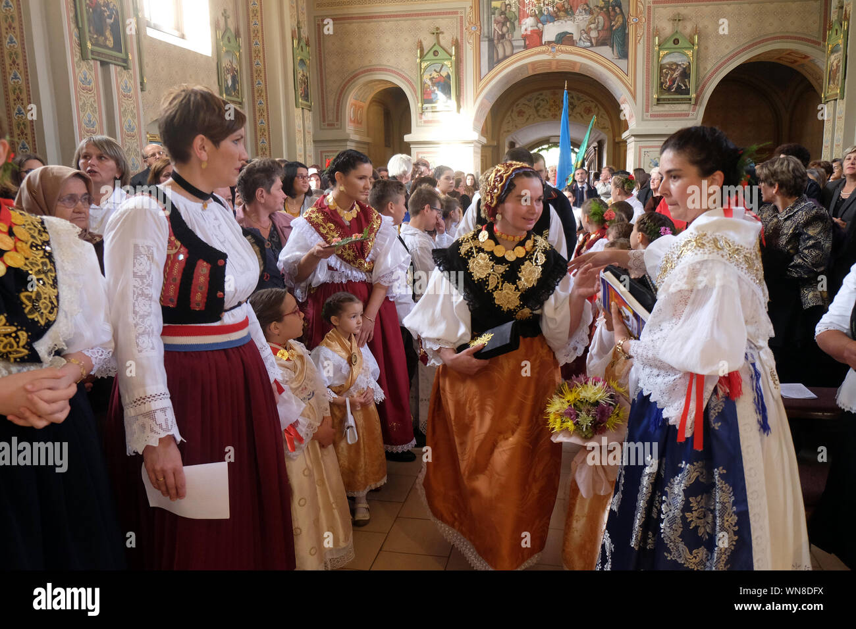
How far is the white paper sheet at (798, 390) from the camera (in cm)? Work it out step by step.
Opposite edges: (780, 394), (815, 394)
Physical size ~ 16.8 cm
Apparent size = 815 - 780 = 35 px
Focal length ~ 620 px
Depth = focal length * physical size / apparent size = 620 * 16.8 / 35 = 297.6 cm
